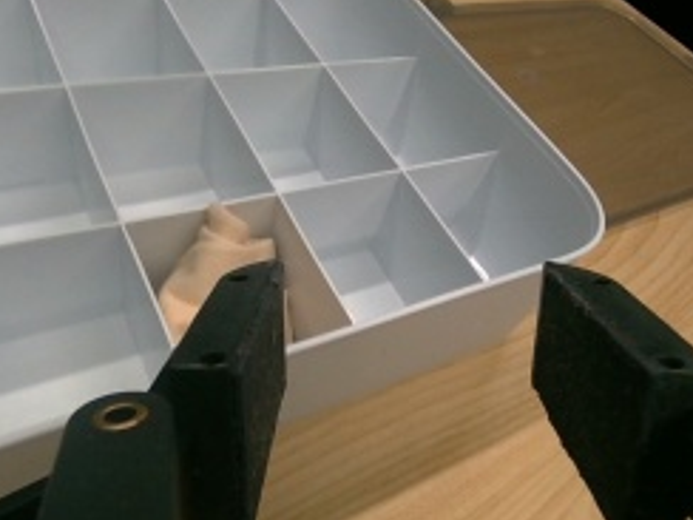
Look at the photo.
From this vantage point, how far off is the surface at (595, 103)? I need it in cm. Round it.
48 centimetres
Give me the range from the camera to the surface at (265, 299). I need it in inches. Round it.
4 inches
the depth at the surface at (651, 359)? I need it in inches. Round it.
3 inches
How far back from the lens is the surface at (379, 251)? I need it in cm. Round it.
31 centimetres
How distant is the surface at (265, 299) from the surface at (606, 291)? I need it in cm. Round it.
5 centimetres
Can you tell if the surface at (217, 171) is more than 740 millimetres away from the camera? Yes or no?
No
